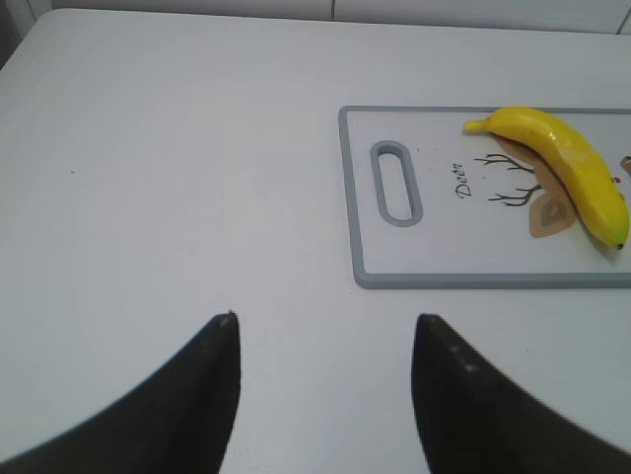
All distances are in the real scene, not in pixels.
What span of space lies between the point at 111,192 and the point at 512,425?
0.435m

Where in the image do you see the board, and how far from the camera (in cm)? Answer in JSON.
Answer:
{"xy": [434, 252], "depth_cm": 41.2}

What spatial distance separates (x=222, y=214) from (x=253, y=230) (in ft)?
0.112

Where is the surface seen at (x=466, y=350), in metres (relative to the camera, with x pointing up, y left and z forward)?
(-0.026, -0.030, 0.099)

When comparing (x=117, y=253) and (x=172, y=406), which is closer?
(x=172, y=406)

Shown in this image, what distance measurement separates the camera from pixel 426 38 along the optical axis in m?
0.637

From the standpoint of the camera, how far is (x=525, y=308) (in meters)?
0.387

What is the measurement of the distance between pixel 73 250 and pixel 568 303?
0.405 metres

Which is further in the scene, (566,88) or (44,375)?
(566,88)

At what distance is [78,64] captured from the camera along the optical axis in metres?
0.568

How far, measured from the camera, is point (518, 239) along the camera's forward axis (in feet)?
1.389

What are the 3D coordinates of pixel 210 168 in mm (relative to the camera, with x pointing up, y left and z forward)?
(52, 105, 470)

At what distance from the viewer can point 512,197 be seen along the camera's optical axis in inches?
17.91

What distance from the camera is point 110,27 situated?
0.622 metres

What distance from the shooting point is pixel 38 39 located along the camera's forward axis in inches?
23.59

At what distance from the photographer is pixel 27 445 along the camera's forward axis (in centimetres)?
30.7

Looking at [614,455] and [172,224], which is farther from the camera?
[172,224]

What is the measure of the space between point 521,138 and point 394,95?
5.80 inches
